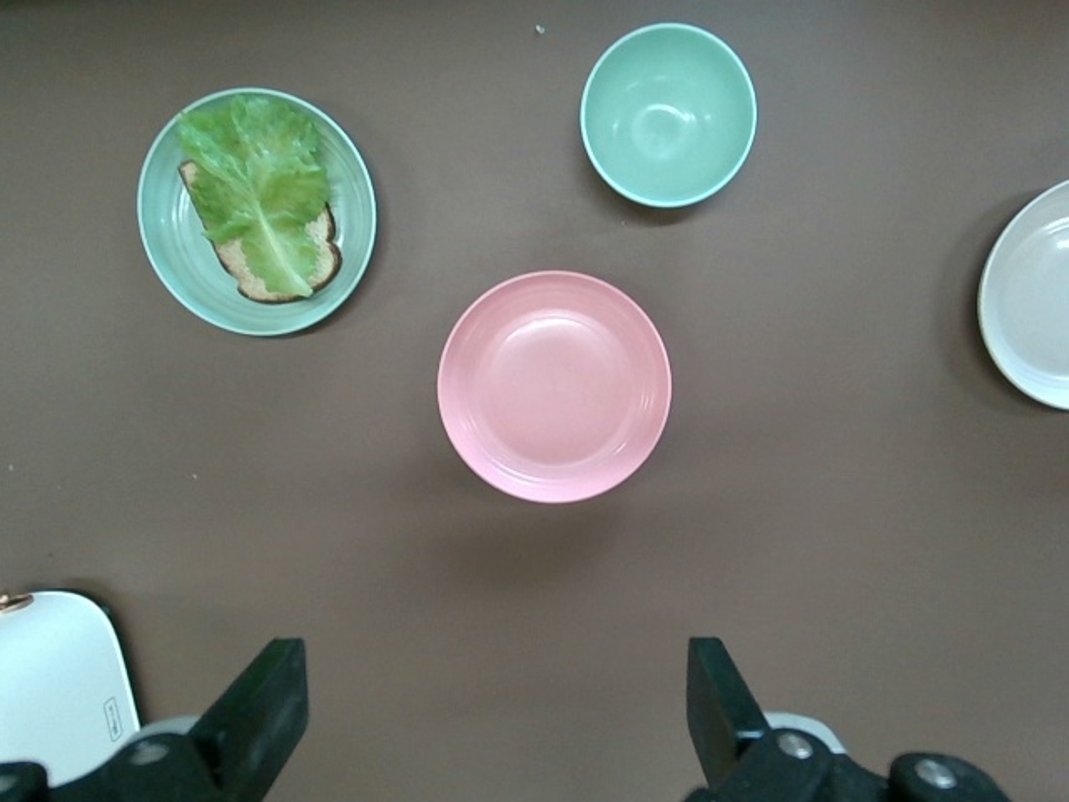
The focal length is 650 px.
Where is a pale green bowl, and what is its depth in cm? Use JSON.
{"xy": [670, 101], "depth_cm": 52.6}
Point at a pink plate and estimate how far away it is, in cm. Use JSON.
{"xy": [555, 376], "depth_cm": 56.3}
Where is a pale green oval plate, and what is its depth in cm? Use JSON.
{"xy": [184, 259], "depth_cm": 55.1}
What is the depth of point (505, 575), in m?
0.596
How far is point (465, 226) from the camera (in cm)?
55.6
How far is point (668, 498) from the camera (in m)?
0.584
